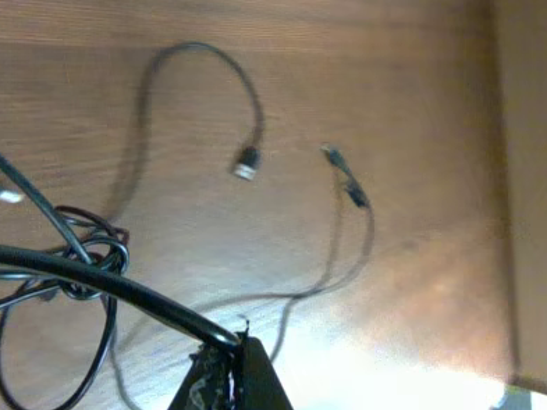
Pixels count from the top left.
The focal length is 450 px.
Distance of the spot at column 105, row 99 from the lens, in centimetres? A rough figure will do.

33

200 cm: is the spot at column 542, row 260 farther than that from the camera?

No

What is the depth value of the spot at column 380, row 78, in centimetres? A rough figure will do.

61

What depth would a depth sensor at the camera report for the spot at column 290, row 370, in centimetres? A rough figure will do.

48

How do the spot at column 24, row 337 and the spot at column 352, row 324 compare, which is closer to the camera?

spot at column 24, row 337

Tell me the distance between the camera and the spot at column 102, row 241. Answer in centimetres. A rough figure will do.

31

